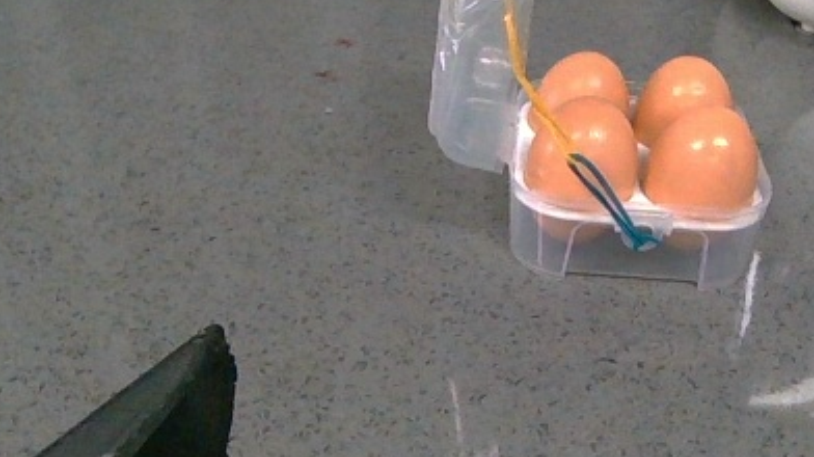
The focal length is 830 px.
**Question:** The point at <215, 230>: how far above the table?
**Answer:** ~0.0 centimetres

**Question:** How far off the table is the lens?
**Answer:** ~20.3 centimetres

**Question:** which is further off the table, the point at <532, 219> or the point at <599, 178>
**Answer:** the point at <599, 178>

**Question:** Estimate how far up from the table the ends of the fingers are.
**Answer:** ~13.2 centimetres

